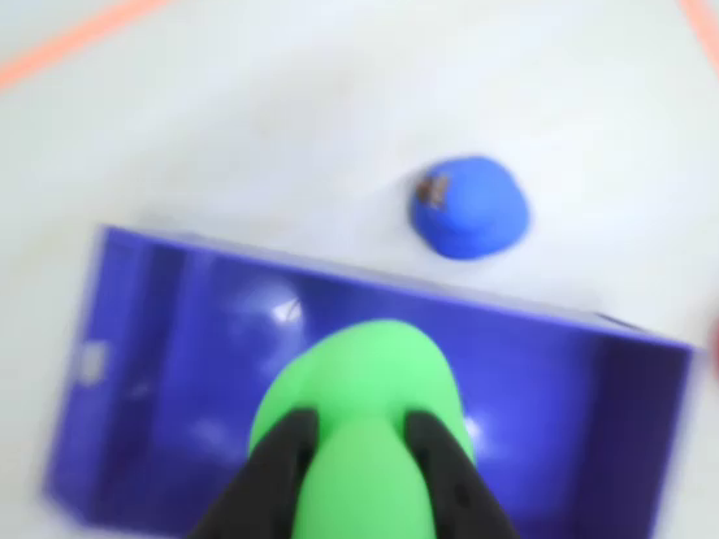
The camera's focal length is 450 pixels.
**Question:** Give the depth of the point at [405, 82] relative to the camera. No need to be exact. Tell me briefly.
**Answer:** The estimated depth of the point at [405, 82] from the camera is 28 cm.

**Question:** How far into the scene is the point at [637, 240], counting from the camera? No need to be exact. Tell me briefly.
**Answer:** Seen from the camera, the point at [637, 240] lies at a depth of 27 cm.

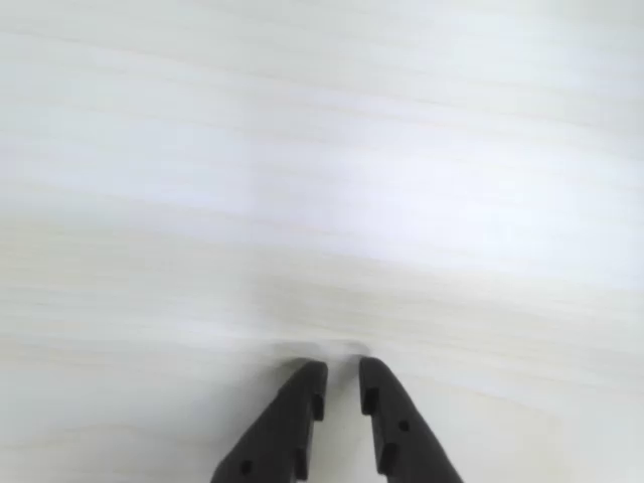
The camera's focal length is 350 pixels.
**Question:** Give the depth of the point at [447, 303] relative to the camera. No need to be exact. Tell me briefly.
**Answer:** The estimated depth of the point at [447, 303] from the camera is 12 cm.

**Question:** How far into the scene is the point at [554, 289], counting from the camera? No need to be exact. Tell me briefly.
**Answer:** Seen from the camera, the point at [554, 289] lies at a depth of 12 cm.

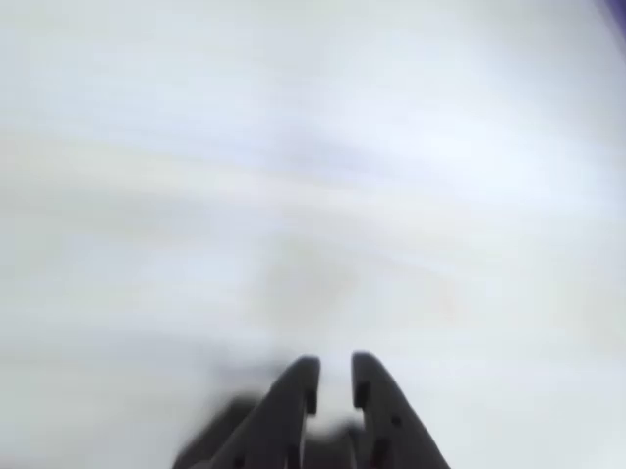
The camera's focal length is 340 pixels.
**Question:** Give the depth of the point at [230, 112] relative to the camera. No need to be exact. Tell me briefly.
**Answer:** The estimated depth of the point at [230, 112] from the camera is 17 cm.

**Question:** How far into the scene is the point at [66, 75], counting from the camera? No need to be exact. Tell me briefly.
**Answer:** Seen from the camera, the point at [66, 75] lies at a depth of 16 cm.

